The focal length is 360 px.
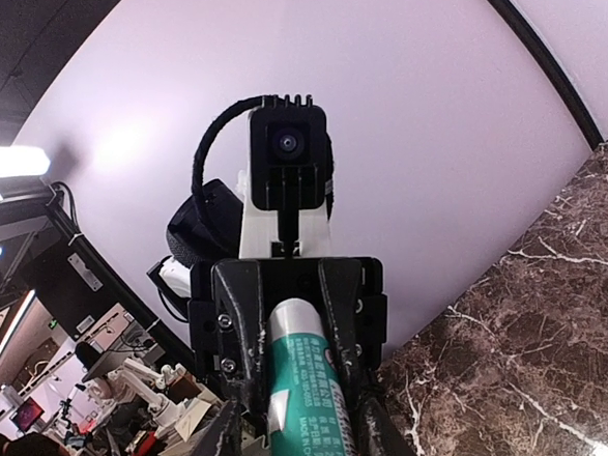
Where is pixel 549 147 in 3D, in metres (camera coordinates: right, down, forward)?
(0.535, -0.177, 0.635)

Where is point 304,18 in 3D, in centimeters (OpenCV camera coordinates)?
(0.1, -40.2, 60.0)

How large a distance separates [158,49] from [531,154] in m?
0.797

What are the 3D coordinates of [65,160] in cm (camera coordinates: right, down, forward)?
(-51.6, -14.9, 64.2)

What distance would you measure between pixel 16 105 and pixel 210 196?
11.056 ft

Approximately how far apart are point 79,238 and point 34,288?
0.202m

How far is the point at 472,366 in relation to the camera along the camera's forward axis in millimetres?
461

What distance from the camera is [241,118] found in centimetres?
63.5

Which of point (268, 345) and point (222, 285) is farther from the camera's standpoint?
point (222, 285)

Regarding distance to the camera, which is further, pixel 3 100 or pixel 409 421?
pixel 3 100

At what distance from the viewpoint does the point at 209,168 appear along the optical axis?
25.57 inches

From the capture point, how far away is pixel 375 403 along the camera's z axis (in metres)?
0.085

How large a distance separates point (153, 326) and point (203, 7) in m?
0.660

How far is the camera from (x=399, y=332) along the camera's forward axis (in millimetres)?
694

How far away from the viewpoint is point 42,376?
272.1 cm

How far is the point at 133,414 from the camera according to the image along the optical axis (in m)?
2.653

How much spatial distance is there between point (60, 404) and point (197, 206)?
145.34 inches

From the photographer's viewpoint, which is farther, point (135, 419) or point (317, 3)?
point (135, 419)

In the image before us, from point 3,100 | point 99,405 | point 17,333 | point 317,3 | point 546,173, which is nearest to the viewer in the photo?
point 317,3

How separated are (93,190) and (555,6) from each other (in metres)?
1.002

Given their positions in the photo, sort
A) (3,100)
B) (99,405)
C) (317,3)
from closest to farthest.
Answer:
(317,3), (3,100), (99,405)

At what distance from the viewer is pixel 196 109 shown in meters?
0.630

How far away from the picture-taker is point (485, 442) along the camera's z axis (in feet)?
1.099
